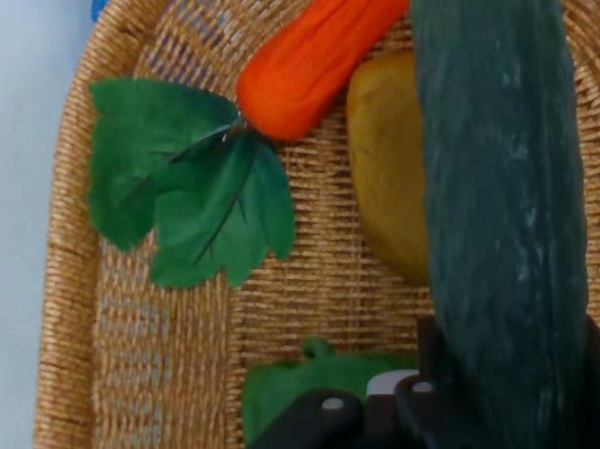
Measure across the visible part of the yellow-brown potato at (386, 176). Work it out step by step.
Physical size ≈ 8.5 cm
Edges: (379, 56), (393, 268)
Apparent size = sqrt((393 - 379)^2 + (268 - 56)^2) = 212 px
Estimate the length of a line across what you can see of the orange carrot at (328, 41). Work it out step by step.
Physical size ≈ 3.1 cm
Edges: (298, 17), (357, 64)
Apparent size = sqrt((357 - 298)^2 + (64 - 17)^2) = 75 px
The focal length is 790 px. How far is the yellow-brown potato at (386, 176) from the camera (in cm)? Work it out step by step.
Distance from the camera = focal length * physical size / apparent size = 790 * 8.5 / 212 = 31.7 cm
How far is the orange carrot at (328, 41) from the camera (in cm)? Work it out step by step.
Distance from the camera = focal length * physical size / apparent size = 790 * 3.1 / 75 = 32.7 cm
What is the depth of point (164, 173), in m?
0.352
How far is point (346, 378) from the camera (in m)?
0.275
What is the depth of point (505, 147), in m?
0.151
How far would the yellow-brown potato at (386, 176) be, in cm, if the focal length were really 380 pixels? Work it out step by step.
Distance from the camera = focal length * physical size / apparent size = 380 * 8.5 / 212 = 15.2 cm
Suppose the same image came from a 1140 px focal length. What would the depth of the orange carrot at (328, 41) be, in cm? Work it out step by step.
Distance from the camera = focal length * physical size / apparent size = 1140 * 3.1 / 75 = 47.1 cm
